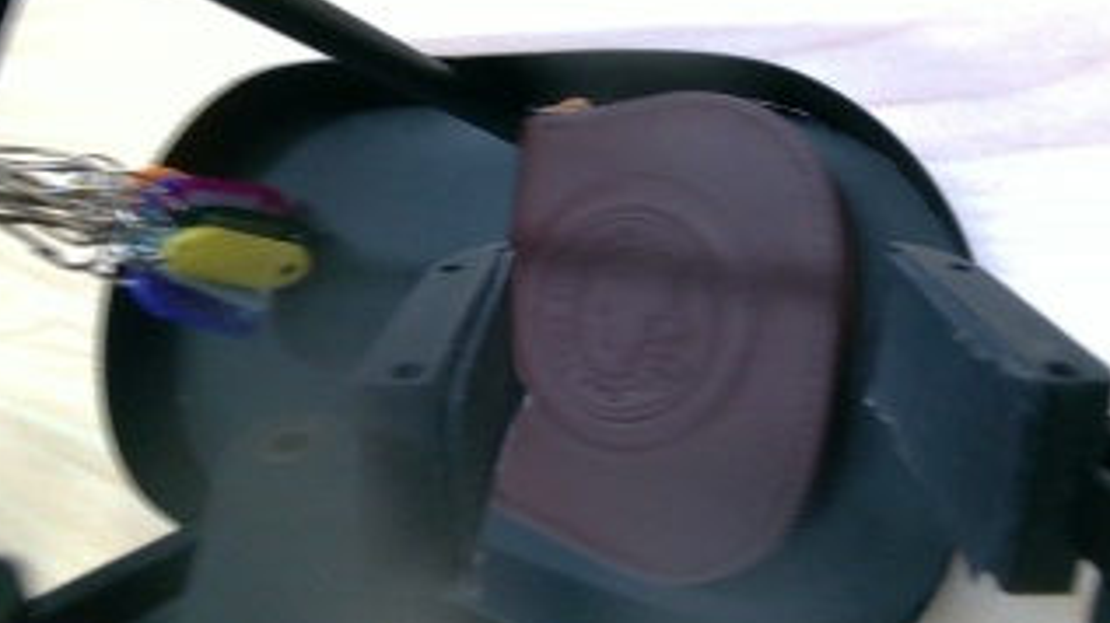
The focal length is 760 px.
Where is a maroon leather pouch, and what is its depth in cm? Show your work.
Pixel: (677, 344)
Endpoints: (657, 578), (693, 93)
Span in the image = √((693 − 657)² + (578 − 93)²) = 486 px
Real span ≈ 10.6 cm
Distance = focal length × real span ÷ span in the image = 760 × 10.6 ÷ 486 = 16.6 cm
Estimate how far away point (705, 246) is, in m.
0.17
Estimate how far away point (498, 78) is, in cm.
21.8
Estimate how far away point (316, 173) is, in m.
0.28
